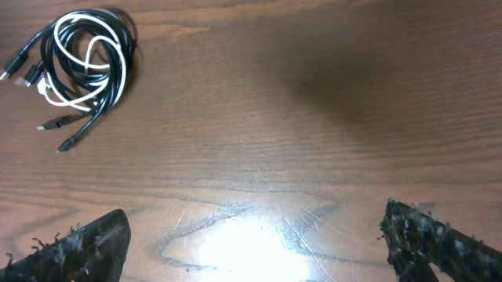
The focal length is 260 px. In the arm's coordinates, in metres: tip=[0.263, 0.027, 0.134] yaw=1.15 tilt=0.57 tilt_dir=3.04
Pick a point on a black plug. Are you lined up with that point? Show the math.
Black plug: at (11, 66)
Spot straight below the gripper: (279, 194)
Gap right in the picture ≈ -0.314 m
Gap up in the picture ≈ 0.140 m
Picture right, in the arm's axes = (cos(yaw), sin(yaw)) = (cos(1.15), sin(1.15)) = (0.408, 0.913)
Picture up, in the arm's axes = (-sin(yaw), cos(yaw)) = (-0.913, 0.408)
Move = gap right × picture right + gap up × picture up = -0.314 × (0.408, 0.913) + 0.140 × (-0.913, 0.408) = (-0.256, -0.230) m
New position = tip + move = (0.263, 0.027) + (-0.256, -0.230) = (0.007, -0.203) m
Distance to move = √((-0.256)² + (-0.230)²) = 0.344 m
Lined up (within 0.02 m)? 0.344 ≥ 0.02, so no
